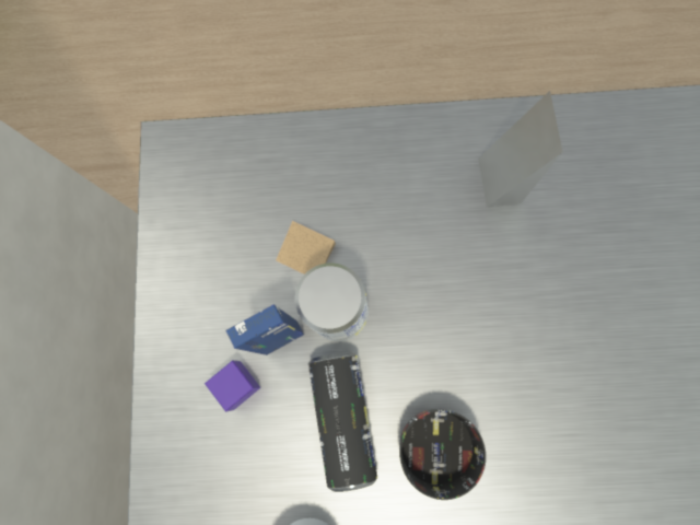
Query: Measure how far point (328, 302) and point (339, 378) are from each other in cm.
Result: 9.8 centimeters
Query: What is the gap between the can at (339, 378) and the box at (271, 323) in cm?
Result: 3.0 centimeters
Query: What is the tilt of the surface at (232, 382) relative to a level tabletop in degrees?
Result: 0°
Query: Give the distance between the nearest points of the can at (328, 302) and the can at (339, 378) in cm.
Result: 1.4 centimeters
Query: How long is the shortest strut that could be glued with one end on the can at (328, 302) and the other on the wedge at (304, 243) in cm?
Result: 1.2 centimeters
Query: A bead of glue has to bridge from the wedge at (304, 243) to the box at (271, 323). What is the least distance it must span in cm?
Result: 5.1 centimeters
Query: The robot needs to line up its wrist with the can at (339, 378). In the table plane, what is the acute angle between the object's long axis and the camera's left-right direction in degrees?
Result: 80°
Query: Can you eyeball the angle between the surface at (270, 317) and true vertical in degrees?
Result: 90°
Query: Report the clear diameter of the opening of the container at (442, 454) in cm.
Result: 8.0 centimeters
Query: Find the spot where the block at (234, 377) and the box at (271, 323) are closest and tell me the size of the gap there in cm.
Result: 2.6 centimeters
